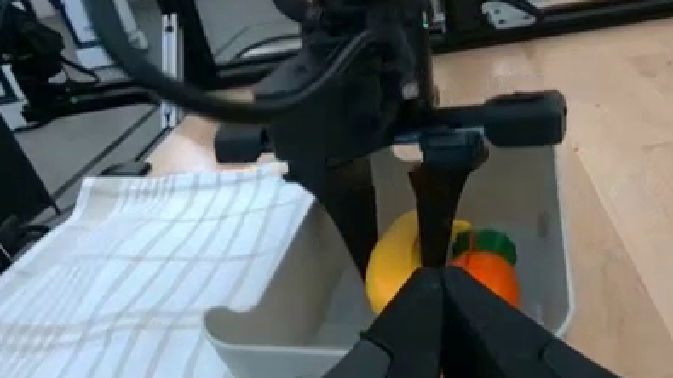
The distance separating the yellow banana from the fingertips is 18.5 centimeters.
